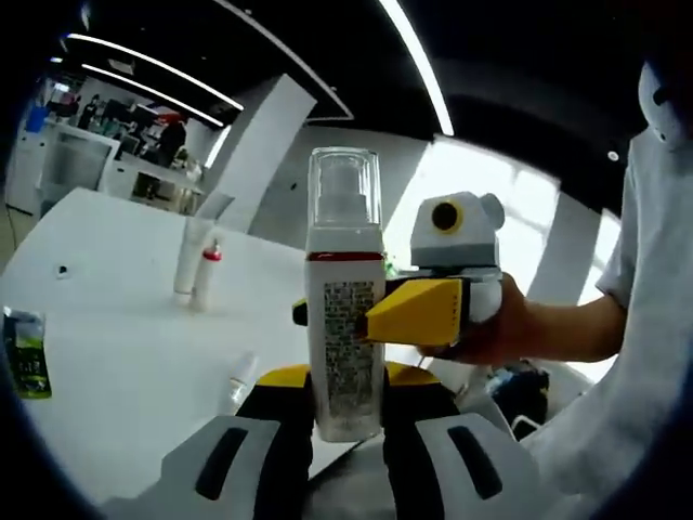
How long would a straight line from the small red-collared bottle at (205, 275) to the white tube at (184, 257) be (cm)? That's roughly 6.2cm.
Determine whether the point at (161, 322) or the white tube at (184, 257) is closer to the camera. The point at (161, 322) is closer to the camera.
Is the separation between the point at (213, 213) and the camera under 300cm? yes
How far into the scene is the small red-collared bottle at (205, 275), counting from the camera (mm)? I'd estimate 397mm.
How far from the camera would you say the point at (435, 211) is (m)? Somewhere near 0.177m.
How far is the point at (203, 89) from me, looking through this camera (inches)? The point at (203, 89) sits about 123.7in away.
